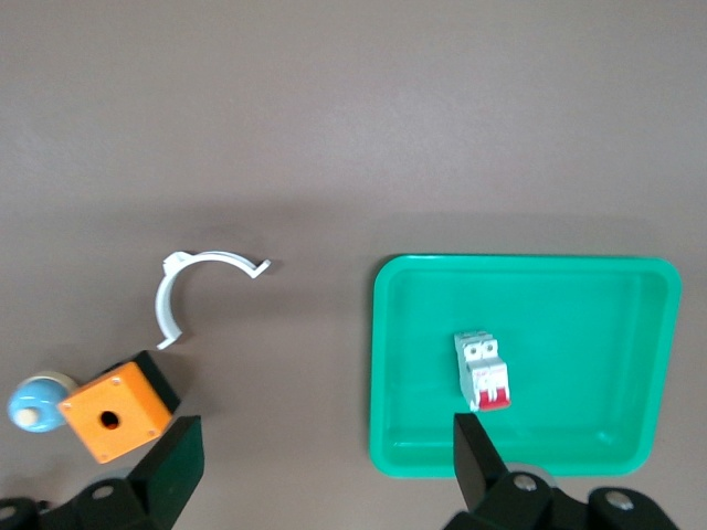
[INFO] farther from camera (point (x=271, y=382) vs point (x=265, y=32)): Point (x=271, y=382).
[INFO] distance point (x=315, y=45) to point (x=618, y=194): 353 millimetres.
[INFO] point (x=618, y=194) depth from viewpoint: 457 millimetres.
